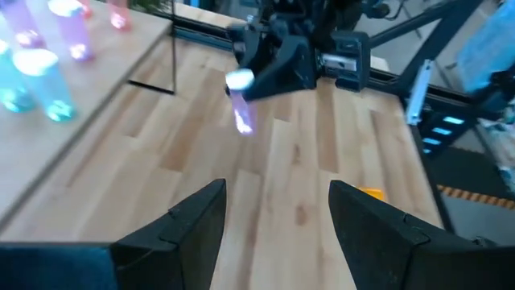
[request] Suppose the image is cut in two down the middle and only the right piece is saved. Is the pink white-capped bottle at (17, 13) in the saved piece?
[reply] no
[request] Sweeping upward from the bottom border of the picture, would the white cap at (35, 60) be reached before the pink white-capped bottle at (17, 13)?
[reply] yes
